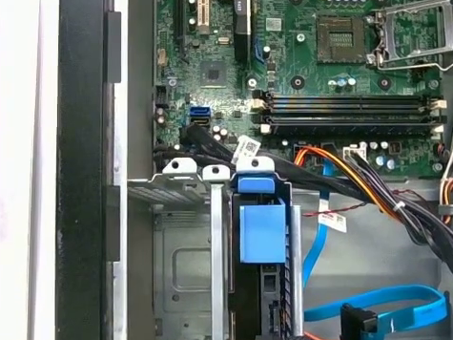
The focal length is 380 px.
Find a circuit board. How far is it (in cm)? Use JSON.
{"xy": [314, 33], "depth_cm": 32.6}
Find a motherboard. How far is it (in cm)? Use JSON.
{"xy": [274, 59], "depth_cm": 32.4}
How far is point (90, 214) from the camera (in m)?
0.154
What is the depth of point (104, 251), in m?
0.156
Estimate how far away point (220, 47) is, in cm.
32.4
